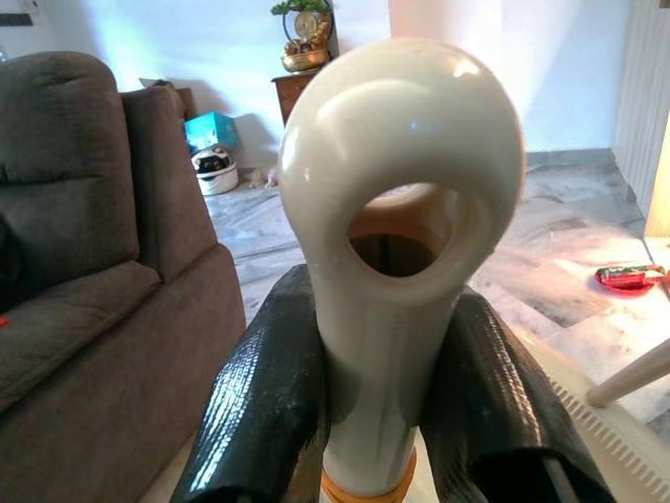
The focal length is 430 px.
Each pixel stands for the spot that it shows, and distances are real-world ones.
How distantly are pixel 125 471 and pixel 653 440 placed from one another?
843 millimetres

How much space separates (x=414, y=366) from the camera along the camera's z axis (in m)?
0.066

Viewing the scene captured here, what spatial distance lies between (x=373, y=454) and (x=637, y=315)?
1.407m

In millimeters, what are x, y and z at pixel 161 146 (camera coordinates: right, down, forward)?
(-356, -208, 862)

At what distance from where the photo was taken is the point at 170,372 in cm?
87.2

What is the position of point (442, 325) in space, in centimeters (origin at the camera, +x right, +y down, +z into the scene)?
(1.5, 1.1, 6.4)

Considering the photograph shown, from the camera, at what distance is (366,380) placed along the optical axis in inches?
2.65

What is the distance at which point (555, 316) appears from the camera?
1.261m

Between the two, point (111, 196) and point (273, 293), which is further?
point (111, 196)

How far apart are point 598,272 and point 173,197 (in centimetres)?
129.5

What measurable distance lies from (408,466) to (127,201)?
2.783ft

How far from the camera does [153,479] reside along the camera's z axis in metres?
0.893

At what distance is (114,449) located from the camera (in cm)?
77.3

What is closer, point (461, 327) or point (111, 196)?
point (461, 327)

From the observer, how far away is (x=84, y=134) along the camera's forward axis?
768 millimetres

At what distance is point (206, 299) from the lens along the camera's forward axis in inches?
37.79

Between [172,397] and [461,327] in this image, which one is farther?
[172,397]

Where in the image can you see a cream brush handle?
[404, 209]
